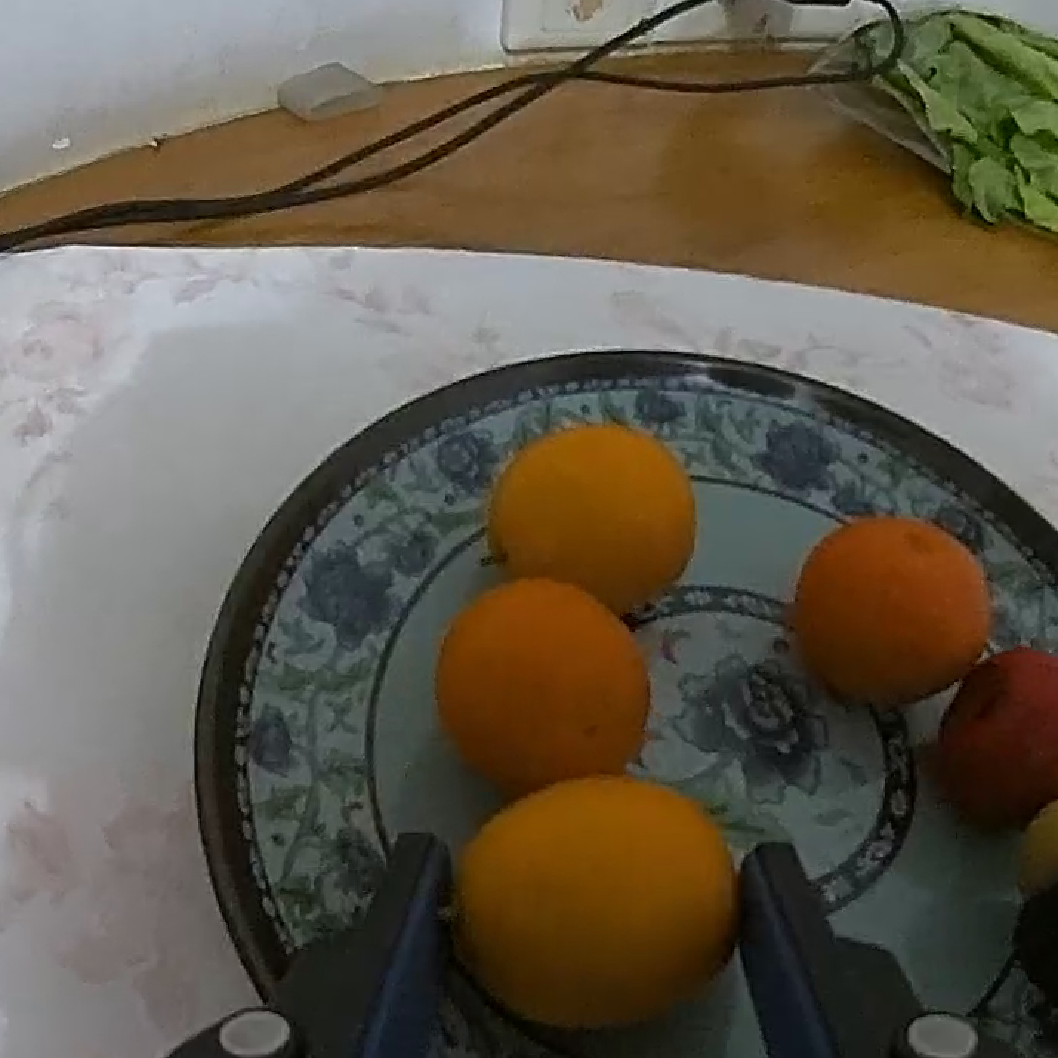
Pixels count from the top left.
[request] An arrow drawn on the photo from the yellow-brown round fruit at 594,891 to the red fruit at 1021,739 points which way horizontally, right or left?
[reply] right
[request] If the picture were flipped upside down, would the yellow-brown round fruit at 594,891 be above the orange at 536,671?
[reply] yes
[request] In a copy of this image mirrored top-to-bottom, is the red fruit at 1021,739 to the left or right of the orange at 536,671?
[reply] right
